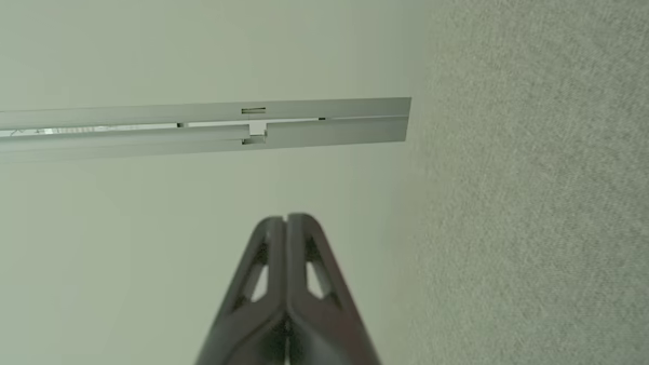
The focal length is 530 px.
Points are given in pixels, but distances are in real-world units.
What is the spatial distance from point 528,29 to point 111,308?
33.77 inches

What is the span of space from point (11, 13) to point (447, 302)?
64.8 cm

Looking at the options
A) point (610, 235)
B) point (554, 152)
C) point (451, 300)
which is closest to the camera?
point (610, 235)

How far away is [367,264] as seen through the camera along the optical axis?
0.95 m

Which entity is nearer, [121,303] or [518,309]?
[518,309]

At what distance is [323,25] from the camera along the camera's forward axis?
729 millimetres

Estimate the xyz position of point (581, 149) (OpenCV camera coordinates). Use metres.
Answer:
(0.094, -0.012, 0.207)

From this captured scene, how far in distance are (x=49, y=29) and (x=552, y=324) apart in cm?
69.0

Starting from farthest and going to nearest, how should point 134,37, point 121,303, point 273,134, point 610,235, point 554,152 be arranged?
1. point 121,303
2. point 273,134
3. point 134,37
4. point 554,152
5. point 610,235

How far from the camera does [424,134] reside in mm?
381

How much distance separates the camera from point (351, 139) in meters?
0.83

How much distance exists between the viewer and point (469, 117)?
303 mm

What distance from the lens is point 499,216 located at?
268 millimetres

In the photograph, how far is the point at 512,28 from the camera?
10.04 inches

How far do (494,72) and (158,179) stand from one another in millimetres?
626

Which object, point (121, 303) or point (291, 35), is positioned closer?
point (291, 35)

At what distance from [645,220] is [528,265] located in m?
0.07

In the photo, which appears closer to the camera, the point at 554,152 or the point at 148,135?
the point at 554,152

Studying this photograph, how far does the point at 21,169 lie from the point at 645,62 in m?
0.79

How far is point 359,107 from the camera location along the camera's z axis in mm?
799

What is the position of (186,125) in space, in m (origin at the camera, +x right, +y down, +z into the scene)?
(-0.204, -0.083, 0.770)

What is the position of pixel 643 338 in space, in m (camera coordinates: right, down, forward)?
(0.101, 0.050, 0.179)

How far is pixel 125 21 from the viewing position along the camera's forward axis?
68.4cm
